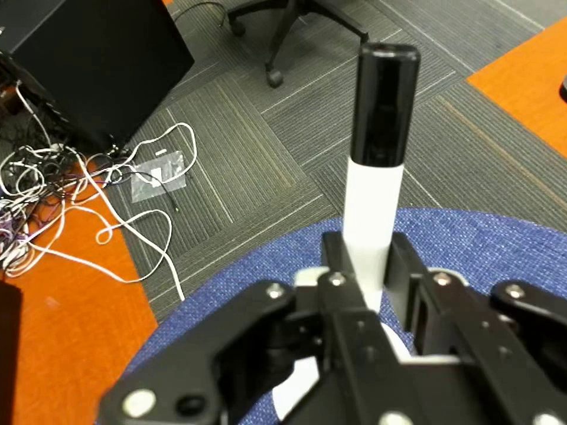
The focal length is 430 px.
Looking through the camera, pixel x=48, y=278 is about 4.1 feet away.
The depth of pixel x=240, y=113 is 4.6 feet.
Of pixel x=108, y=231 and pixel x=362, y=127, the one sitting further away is pixel x=108, y=231.
